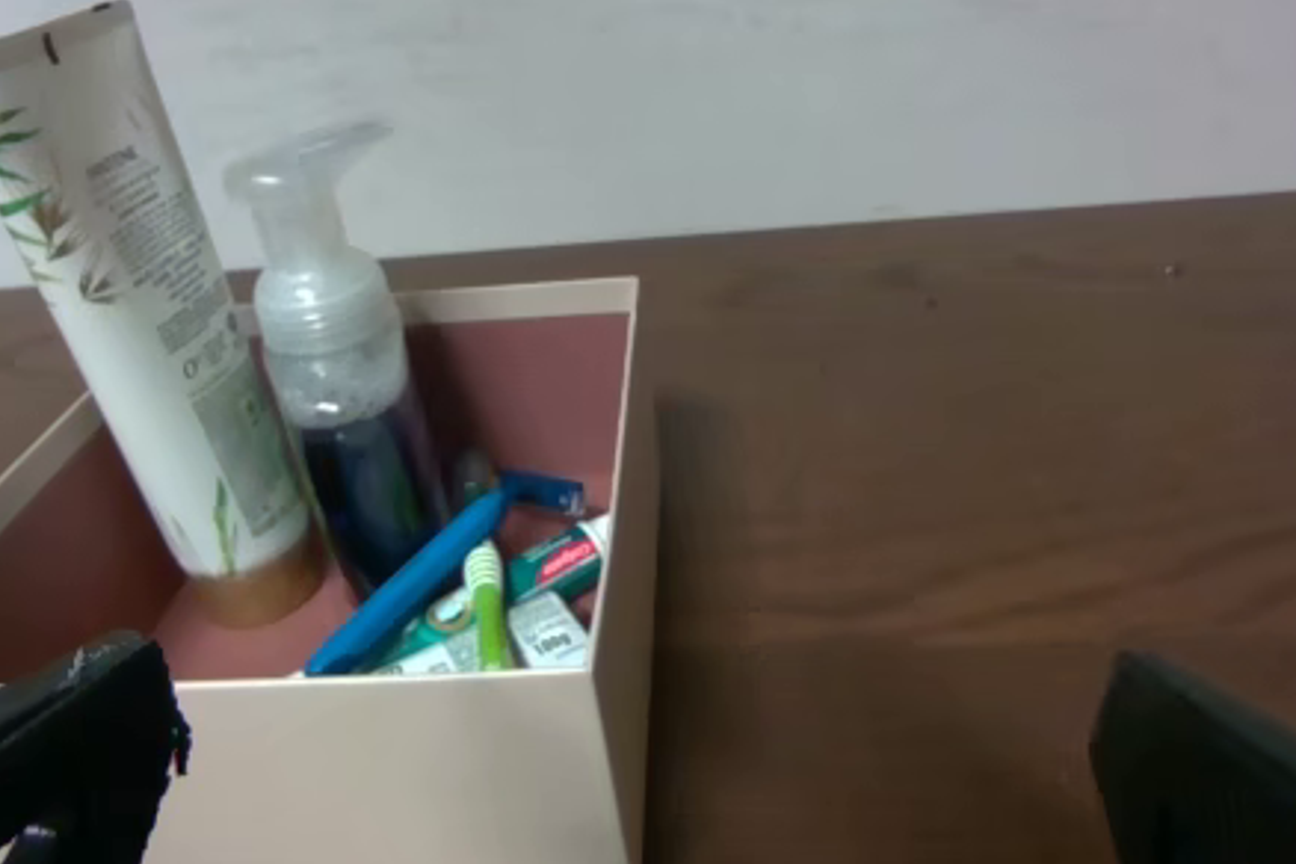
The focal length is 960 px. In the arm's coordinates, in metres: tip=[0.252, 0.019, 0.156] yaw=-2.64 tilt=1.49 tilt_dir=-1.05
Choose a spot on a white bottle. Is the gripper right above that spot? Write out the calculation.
White bottle: pixel (324, 300)
Going straight down, the gripper lands: below the image
Error right in the image ≈ -0.098 m
Error up in the image ≈ 0.198 m
Image right, in the arm's axes = (cos(yaw), sin(yaw)) = (cos(-2.64), sin(-2.64)) = (-0.877, -0.481)
Image up, in the arm's axes = (-sin(yaw), cos(yaw)) = (0.481, -0.877)
Move = error right × image right + error up × image up = -0.098 × (-0.877, -0.481) + 0.198 × (0.481, -0.877) = (0.181, -0.127) m
Goal = tip + move = (0.252, 0.019) + (0.181, -0.127) = (0.433, -0.108) m
Distance to move = √(0.181² + (-0.127)²) = 0.221 m
Lined up (within 0.02 m)? 0.221 ≥ 0.02, so no
